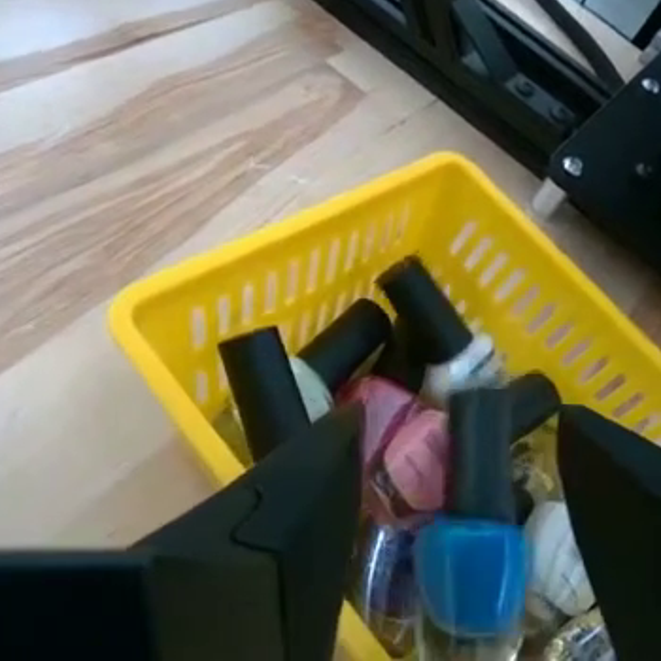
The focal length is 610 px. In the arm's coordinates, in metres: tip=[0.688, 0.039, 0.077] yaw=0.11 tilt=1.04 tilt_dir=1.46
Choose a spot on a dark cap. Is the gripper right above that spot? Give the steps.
Dark cap: pixel (478, 457)
Where the gripper would land: (389, 503)
Error right in the image ≈ 0.014 m
Error up in the image ≈ 0.005 m
Image right, in the arm's axes = (cos(yaw), sin(yaw)) = (cos(0.11), sin(0.11)) = (0.994, 0.110)
Image up, in the arm's axes = (-sin(yaw), cos(yaw)) = (-0.110, 0.994)
Move = error right × image right + error up × image up = 0.014 × (0.994, 0.110) + 0.005 × (-0.110, 0.994) = (0.013, 0.007) m
Goal = tip + move = (0.688, 0.039) + (0.013, 0.007) = (0.701, 0.046) m
Length of the move = √(0.013² + 0.007²) = 0.015 m
Lined up (within 0.02 m)? 0.015 < 0.02, so yes
